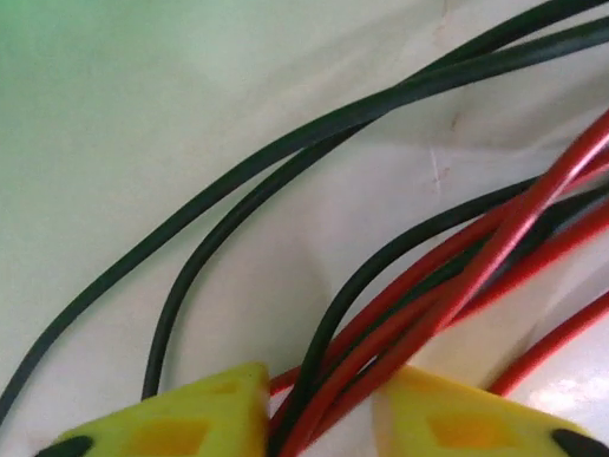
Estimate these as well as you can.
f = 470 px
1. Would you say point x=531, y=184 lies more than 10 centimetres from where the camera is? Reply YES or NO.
NO
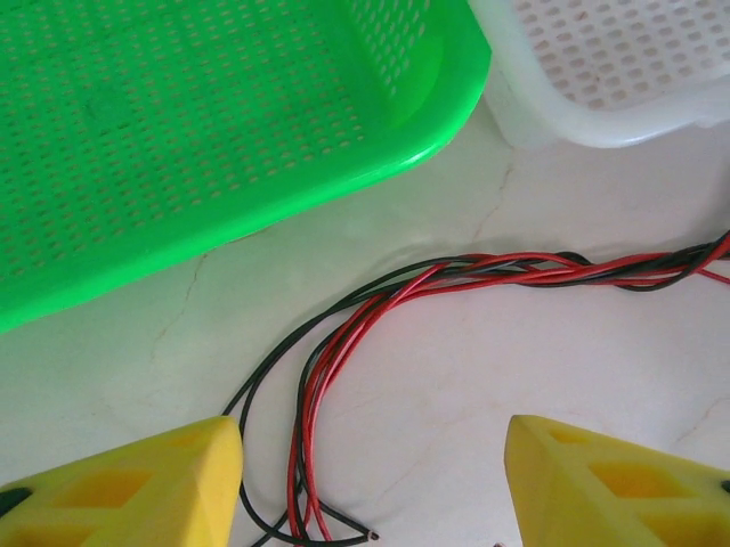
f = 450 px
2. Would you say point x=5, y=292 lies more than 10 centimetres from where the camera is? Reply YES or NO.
YES
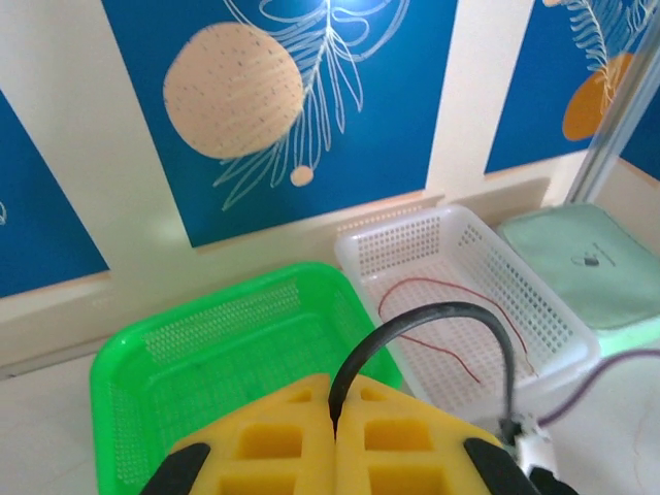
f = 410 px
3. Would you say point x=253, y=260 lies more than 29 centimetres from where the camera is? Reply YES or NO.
YES
